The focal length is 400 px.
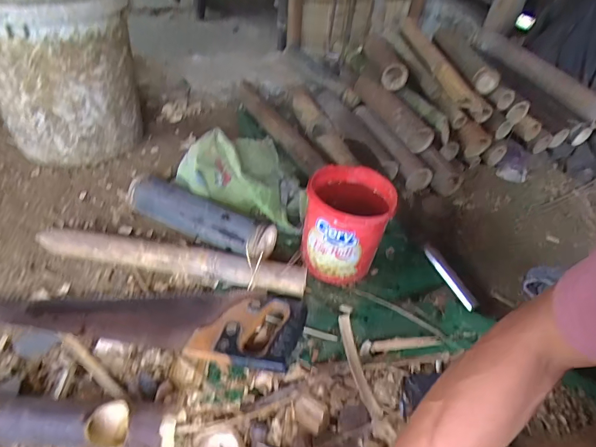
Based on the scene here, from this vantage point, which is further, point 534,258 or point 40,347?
point 534,258

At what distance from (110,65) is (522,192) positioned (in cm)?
93.7

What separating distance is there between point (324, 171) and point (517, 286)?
1.351 ft

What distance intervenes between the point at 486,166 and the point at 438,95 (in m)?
0.210

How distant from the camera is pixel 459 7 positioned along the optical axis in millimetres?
2191

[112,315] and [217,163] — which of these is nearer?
[112,315]

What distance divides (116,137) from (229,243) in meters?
0.379

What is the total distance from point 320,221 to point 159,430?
1.143ft

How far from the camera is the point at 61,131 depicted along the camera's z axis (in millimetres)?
781

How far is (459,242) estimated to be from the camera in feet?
2.584

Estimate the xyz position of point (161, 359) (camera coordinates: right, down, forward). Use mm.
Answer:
(-184, 184, 545)

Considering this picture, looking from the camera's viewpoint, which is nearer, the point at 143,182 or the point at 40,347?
the point at 40,347

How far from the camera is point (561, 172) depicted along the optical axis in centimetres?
104.0

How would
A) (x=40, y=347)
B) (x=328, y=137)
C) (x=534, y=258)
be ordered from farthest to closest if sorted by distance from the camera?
(x=328, y=137) → (x=534, y=258) → (x=40, y=347)

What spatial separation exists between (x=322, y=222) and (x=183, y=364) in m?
0.282

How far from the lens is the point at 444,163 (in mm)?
937

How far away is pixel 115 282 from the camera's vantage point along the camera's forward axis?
0.647 meters

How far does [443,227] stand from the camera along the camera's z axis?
2.614 feet

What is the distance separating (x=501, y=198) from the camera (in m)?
0.934

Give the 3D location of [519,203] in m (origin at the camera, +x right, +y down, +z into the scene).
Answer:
(0.509, -0.045, 0.930)

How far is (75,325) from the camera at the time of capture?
0.578m

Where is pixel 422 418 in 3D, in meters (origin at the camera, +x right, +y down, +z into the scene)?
(0.114, 0.179, 0.371)

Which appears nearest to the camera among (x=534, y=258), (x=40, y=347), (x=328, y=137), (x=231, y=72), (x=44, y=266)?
(x=40, y=347)
